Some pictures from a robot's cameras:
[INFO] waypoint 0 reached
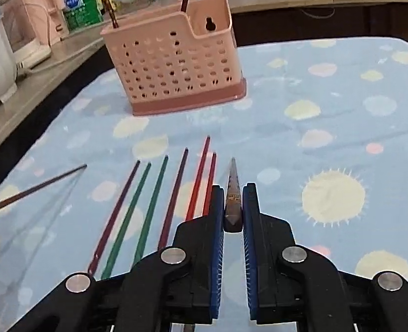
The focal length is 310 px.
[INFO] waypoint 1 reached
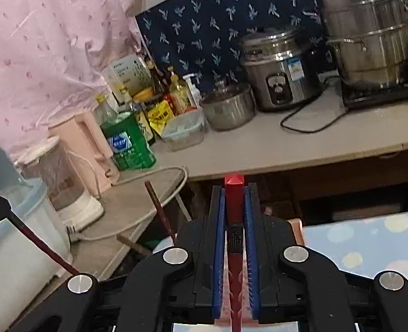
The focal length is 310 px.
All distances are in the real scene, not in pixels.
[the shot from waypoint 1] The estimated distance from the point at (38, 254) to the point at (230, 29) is 107.6 centimetres.
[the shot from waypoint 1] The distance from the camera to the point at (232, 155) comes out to 86.9 centimetres.
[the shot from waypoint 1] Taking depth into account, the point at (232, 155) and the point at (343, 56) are 42.4 centimetres apart.
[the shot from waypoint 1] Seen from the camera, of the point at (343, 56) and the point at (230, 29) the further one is the point at (230, 29).
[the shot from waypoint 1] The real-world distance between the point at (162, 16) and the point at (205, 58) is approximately 27.6 centimetres.
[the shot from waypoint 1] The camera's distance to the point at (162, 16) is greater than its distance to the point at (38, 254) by 72.7 centimetres.
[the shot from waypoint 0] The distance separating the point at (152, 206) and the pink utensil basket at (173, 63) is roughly 20.3 centimetres.
